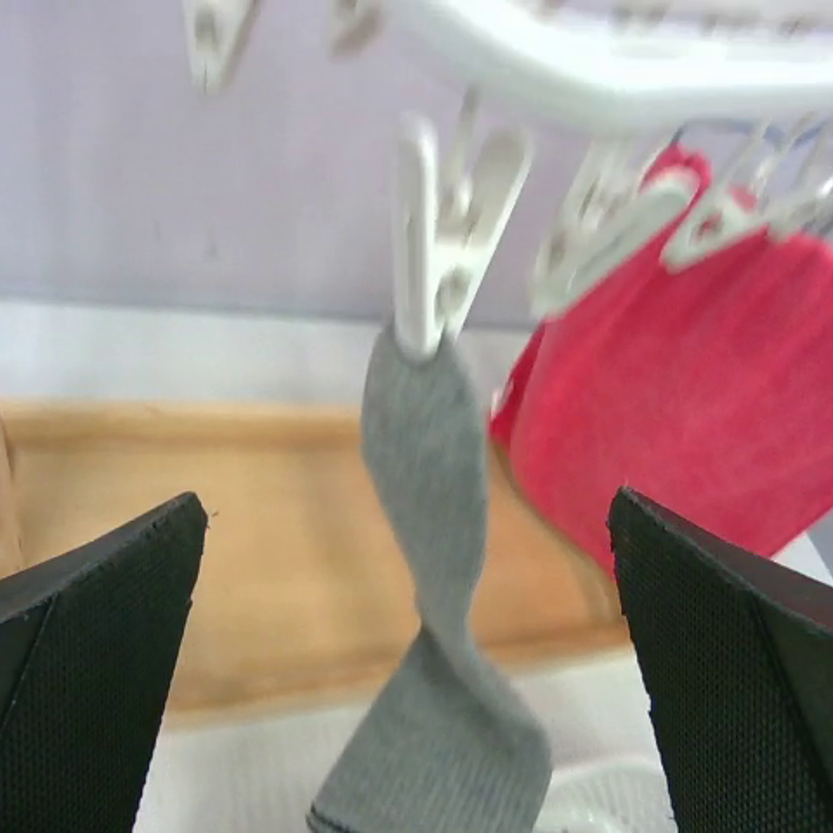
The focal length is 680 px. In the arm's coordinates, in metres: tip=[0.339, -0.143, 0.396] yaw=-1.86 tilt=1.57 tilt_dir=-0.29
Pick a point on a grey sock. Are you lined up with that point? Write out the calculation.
Grey sock: pixel (446, 755)
Where the gripper would land if lowered vertically: (196, 815)
Gap right in the picture ≈ 0.071 m
Gap up in the picture ≈ -0.012 m, after correcting for the viewing angle (in raw pixels, the point is above the landing spot)
Picture right, in the arm's axes = (cos(yaw), sin(yaw)) = (cos(-1.86), sin(-1.86)) = (-0.285, -0.958)
Picture up, in the arm's axes = (-sin(yaw), cos(yaw)) = (0.958, -0.285)
Move = gap right × picture right + gap up × picture up = 0.071 × (-0.285, -0.958) + (-0.012) × (0.958, -0.285) = (-0.032, -0.065) m
Goal = tip + move = (0.339, -0.143) + (-0.032, -0.065) = (0.307, -0.208) m
Length of the move = √((-0.032)² + (-0.065)²) = 0.072 m
Lined up (within 0.02 m)? 0.072 ≥ 0.02, so no
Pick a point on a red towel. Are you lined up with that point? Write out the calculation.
Red towel: pixel (743, 386)
Where the gripper would land if lowered vertically: (196, 815)
Gap right in the picture ≈ 0.285 m
Gap up in the picture ≈ 0.228 m
Picture right, in the arm's axes = (cos(yaw), sin(yaw)) = (cos(-1.86), sin(-1.86)) = (-0.285, -0.958)
Picture up, in the arm's axes = (-sin(yaw), cos(yaw)) = (0.958, -0.285)
Move = gap right × picture right + gap up × picture up = 0.285 × (-0.285, -0.958) + 0.228 × (0.958, -0.285) = (0.137, -0.338) m
Goal = tip + move = (0.339, -0.143) + (0.137, -0.338) = (0.476, -0.481) m
Length of the move = √(0.137² + (-0.338)²) = 0.365 m
Lined up (within 0.02 m)? 0.365 ≥ 0.02, so no
